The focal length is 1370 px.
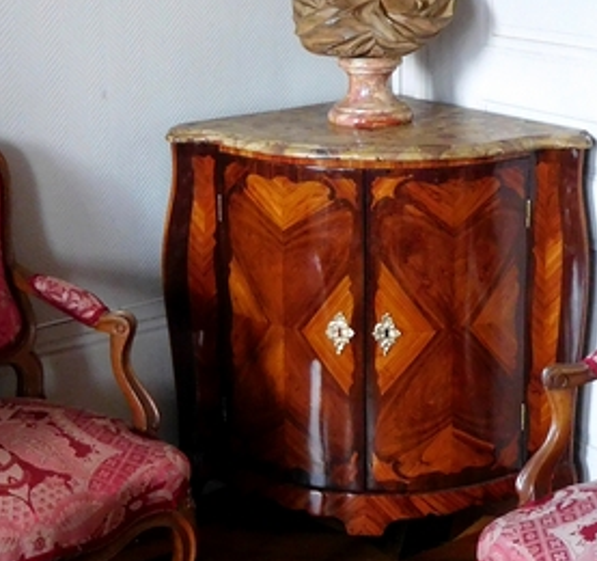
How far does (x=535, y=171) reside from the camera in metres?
2.51

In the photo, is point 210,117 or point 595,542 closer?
point 595,542

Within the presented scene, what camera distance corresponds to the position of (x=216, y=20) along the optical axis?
9.16 feet

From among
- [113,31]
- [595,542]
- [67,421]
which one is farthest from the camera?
[113,31]

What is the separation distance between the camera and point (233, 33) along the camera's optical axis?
2.82 metres

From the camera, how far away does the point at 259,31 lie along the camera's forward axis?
112 inches

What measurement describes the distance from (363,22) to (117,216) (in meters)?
0.63

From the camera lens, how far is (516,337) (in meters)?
2.57

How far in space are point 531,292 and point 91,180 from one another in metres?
0.88

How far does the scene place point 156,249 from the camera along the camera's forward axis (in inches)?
112

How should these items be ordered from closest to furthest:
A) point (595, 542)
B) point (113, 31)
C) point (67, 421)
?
point (595, 542) < point (67, 421) < point (113, 31)

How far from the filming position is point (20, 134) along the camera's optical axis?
261 cm

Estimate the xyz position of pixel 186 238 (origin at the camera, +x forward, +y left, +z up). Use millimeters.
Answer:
(2655, 214, 79)

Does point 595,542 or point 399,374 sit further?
point 399,374

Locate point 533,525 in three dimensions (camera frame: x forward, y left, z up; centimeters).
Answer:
(186, -32, -34)

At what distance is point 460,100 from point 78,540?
127 centimetres

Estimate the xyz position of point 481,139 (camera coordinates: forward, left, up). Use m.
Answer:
(2.47, -0.33, 0.25)

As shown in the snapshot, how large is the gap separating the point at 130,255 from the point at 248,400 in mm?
406

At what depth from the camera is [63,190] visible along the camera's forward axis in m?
2.68

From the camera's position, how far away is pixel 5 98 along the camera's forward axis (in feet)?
8.44

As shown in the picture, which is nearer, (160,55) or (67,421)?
(67,421)

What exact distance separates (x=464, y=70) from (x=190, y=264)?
690mm

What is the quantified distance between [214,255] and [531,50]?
72cm
